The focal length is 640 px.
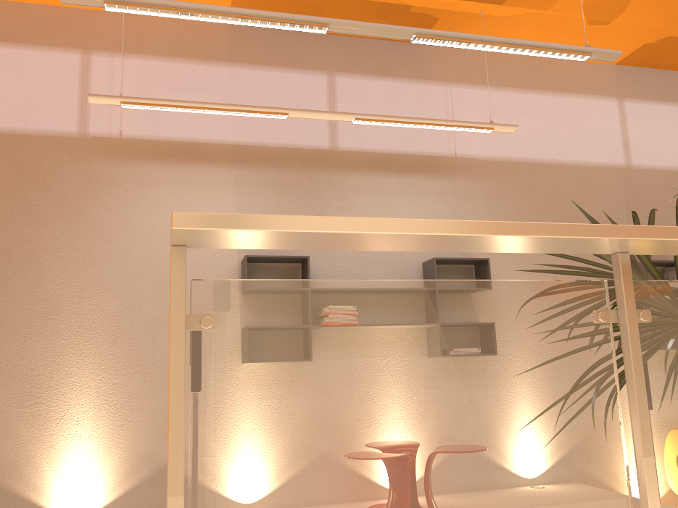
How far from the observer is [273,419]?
1.25 meters

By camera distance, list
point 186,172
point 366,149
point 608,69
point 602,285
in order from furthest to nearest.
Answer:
point 608,69
point 366,149
point 186,172
point 602,285

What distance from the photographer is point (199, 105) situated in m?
4.46

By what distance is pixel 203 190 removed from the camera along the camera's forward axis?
503 cm

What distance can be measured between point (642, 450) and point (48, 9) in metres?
5.17

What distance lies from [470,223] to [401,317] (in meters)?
0.26

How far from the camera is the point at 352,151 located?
5.41m

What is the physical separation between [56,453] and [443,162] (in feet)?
12.4

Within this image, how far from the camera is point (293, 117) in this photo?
4.71 m

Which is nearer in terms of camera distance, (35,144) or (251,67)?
(35,144)

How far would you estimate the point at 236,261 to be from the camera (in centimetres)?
500

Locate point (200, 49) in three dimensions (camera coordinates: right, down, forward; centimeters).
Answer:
(-113, -167, 524)

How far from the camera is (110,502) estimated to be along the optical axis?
447 centimetres

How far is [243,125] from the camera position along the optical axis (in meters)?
5.21

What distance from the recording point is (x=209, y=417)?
4.01 feet

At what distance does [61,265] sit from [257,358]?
3874 millimetres

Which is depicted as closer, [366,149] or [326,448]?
[326,448]

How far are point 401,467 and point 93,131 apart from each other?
14.2ft

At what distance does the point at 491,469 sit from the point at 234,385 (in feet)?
1.85

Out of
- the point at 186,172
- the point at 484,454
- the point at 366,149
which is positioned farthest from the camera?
the point at 366,149

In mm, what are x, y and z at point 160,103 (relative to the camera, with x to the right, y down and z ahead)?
(-1219, -1031, 4395)

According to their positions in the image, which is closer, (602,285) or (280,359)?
(280,359)

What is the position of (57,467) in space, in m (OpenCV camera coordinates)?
(-1.92, 1.46, 4.42)
